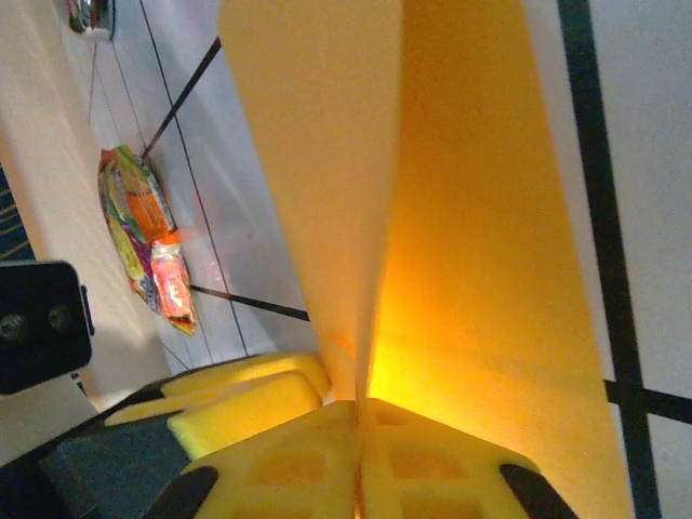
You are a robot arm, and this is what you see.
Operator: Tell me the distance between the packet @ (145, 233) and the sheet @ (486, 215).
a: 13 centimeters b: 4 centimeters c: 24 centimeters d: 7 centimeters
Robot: c: 24 centimeters
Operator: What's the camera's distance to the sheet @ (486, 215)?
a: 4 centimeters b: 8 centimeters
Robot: b: 8 centimeters
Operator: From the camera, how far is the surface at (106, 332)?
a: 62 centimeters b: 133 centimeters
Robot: a: 62 centimeters
